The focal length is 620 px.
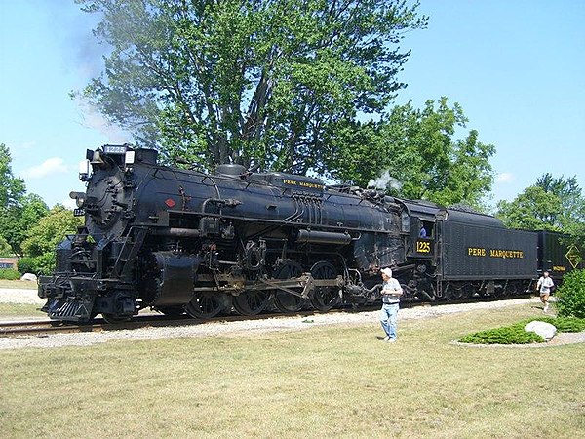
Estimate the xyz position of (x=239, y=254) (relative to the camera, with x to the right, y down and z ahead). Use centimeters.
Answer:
(-147, 95, 1719)

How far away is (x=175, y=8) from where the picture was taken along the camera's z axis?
28.7 m

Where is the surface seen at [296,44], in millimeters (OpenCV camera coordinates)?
(200, -7964, 28359)

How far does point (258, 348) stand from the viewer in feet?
38.4

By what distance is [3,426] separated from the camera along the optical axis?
21.5 feet

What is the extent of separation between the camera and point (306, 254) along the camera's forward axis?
1945 cm

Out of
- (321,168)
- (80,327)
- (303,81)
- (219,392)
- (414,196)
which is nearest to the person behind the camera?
(219,392)

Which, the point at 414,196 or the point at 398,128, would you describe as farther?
the point at 414,196

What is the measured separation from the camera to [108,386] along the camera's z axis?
834cm

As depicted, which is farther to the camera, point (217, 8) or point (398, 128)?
point (398, 128)

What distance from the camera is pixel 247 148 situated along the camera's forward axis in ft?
95.0

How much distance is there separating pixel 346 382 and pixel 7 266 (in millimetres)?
59798

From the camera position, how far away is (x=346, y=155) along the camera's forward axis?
102 feet

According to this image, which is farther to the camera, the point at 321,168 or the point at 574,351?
the point at 321,168

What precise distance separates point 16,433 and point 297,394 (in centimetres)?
335

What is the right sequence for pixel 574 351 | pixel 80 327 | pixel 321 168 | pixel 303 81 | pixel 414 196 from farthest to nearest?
pixel 414 196, pixel 321 168, pixel 303 81, pixel 80 327, pixel 574 351

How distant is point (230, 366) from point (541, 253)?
87.2ft

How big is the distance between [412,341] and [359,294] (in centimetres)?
738

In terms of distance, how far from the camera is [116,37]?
28266 mm

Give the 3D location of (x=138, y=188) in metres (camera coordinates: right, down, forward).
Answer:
(-3.69, -0.74, 14.99)

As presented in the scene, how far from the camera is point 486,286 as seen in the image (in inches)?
1085

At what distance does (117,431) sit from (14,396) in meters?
2.07

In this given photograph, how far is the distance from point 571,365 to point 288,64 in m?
20.5
